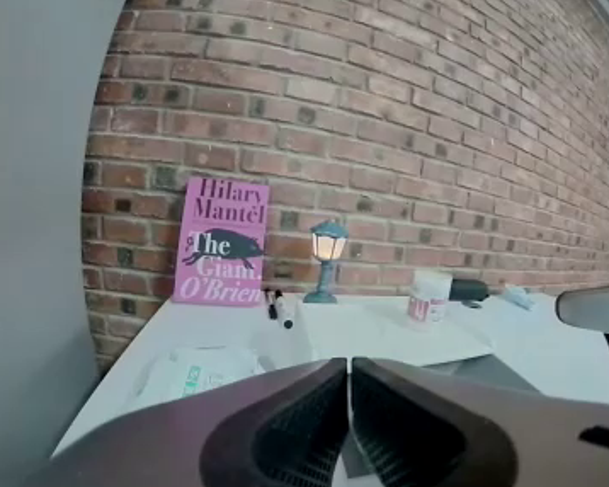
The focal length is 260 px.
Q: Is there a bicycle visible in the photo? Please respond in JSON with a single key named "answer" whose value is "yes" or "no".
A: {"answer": "no"}
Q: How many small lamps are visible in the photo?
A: One lamp
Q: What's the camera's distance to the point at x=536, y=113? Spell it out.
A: Sixty-one centimetres
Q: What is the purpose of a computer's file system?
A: A file system organises how data is stored, named and retrieved on a storage device.
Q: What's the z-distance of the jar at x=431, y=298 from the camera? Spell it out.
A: Thirty-one centimetres
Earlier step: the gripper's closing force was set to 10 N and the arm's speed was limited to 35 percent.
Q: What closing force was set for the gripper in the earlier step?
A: 10 N
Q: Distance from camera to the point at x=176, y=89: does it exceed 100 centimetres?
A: No
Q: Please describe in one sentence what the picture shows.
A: The picture shows a gripper above a white surface holding a pink book, a small lit lamp, a white container and other small items, with a brick wall behind them.
